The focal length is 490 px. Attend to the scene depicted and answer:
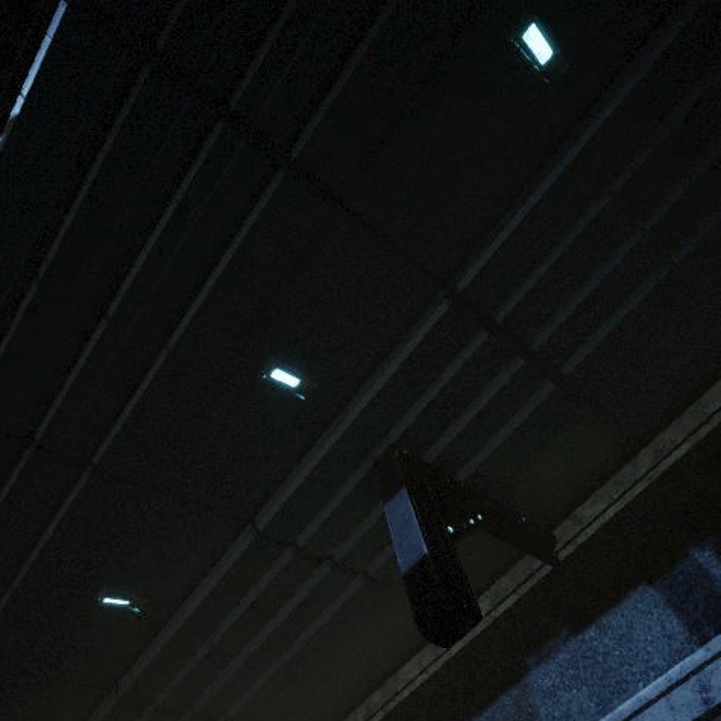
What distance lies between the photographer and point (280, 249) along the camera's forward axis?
7.22m

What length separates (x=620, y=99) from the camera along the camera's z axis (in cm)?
700

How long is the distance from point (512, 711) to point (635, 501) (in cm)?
499

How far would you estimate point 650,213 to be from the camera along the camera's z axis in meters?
7.94

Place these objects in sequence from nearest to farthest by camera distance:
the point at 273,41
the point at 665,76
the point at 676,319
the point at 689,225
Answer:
the point at 273,41, the point at 665,76, the point at 689,225, the point at 676,319

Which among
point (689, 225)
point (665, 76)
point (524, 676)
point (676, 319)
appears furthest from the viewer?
point (524, 676)

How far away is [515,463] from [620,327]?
10.8ft

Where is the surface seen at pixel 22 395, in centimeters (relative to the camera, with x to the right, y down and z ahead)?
(-515, 56, 762)

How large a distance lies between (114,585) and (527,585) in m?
8.87

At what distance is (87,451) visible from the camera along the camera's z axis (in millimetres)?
8210

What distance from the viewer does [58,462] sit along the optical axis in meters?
8.24

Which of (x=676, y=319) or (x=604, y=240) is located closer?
(x=604, y=240)

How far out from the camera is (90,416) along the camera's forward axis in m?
7.93

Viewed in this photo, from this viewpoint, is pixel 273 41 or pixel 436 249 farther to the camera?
pixel 436 249

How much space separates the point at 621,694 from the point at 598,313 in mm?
6727

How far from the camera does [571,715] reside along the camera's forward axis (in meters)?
8.46

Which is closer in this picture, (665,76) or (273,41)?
(273,41)

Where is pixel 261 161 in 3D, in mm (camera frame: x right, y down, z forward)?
(-1296, -2615, 6697)

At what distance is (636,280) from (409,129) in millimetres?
4648

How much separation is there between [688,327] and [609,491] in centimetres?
378

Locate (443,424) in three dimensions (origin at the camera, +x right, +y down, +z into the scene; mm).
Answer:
(1579, 1221, 9005)

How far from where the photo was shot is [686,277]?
838 cm

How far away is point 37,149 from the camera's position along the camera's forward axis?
6303mm
